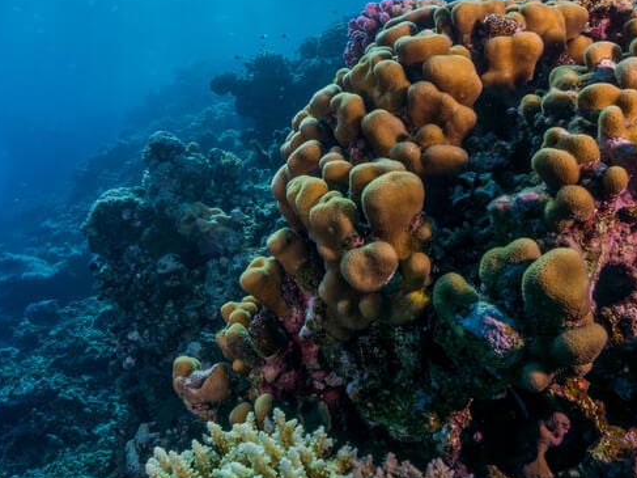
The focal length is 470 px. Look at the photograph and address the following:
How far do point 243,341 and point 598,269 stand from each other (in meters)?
2.37

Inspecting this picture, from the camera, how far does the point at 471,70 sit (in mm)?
3278

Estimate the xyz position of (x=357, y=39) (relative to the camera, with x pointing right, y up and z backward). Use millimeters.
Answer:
(408, 2178, -5174)

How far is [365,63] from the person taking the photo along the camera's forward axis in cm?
361

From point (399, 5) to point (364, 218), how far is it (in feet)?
11.6

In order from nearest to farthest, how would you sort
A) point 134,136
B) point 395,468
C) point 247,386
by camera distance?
1. point 395,468
2. point 247,386
3. point 134,136

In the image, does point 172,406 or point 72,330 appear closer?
point 172,406

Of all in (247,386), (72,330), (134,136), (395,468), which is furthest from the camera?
(134,136)

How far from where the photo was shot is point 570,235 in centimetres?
251

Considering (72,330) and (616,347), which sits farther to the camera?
(72,330)

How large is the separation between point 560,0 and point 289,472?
13.1 feet

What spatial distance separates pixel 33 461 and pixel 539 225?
30.8 ft

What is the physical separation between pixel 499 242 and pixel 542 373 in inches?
29.9

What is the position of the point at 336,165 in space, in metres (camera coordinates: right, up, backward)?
(0.11, 0.50, -3.23)

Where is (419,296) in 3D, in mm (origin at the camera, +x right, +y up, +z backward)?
(600, -346, -2943)

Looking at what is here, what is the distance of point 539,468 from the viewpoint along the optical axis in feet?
9.56

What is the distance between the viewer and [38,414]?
28.2 feet

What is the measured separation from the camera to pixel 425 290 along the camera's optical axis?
2.98 m

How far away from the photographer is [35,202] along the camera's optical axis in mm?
28727

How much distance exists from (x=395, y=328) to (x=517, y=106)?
73.6 inches

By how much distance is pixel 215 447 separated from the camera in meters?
3.47

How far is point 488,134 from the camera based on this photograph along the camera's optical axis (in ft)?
11.8

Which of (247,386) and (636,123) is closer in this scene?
(636,123)
